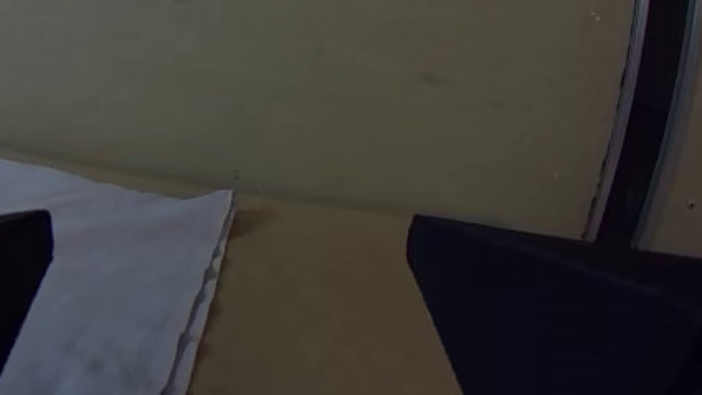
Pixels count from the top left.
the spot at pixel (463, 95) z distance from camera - 57.2 cm.
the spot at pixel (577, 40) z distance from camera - 56.6 cm.
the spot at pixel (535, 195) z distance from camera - 61.9 cm.
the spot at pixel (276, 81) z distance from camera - 54.8 cm.
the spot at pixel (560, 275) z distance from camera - 7.1 cm.
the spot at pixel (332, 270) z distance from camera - 45.0 cm.
